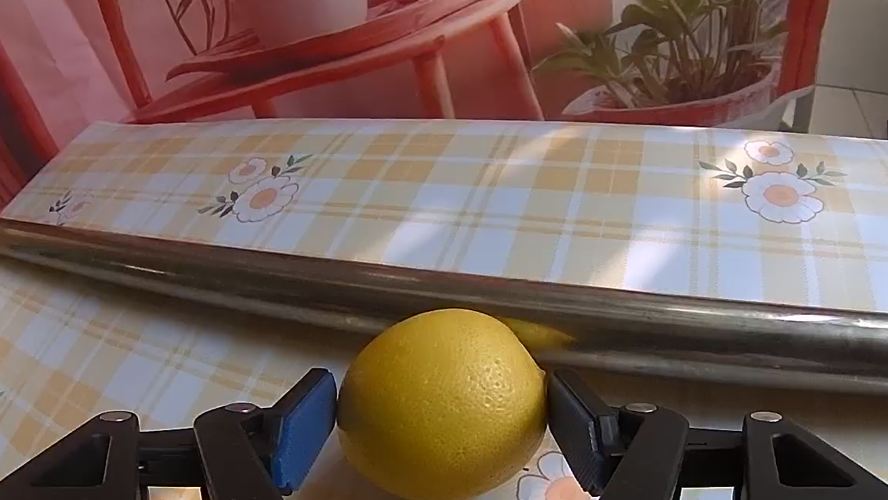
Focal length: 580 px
If a strip of tape covers one side edge of the picture far enough to hide the long metal rod @ 594,328 but not the lemon @ 440,408, which edge is it on: right or left? Return JSON.
Answer: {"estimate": "right"}
If a box is put right beside the long metal rod @ 594,328 on its left-hand side in the picture, is it horizontally closer to the lemon @ 440,408 than the long metal rod @ 594,328 is? Return JSON.
Answer: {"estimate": "yes"}
